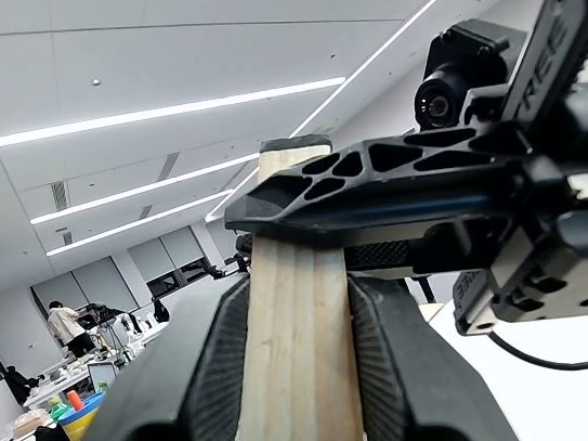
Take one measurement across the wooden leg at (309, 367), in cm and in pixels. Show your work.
True size ≈ 2.8 cm
Endpoints: (245, 367), (354, 367)
Apparent size = 354 - 245 = 109 px
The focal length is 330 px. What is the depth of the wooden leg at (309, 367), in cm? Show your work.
Depth = focal length * true size / apparent size = 330 * 2.8 / 109 = 8.5 cm
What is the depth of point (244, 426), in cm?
7.8
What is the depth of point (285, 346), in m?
0.09
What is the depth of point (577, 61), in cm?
8.6
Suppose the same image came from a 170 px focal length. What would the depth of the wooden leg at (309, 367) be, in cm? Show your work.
Depth = focal length * true size / apparent size = 170 * 2.8 / 109 = 4.4 cm
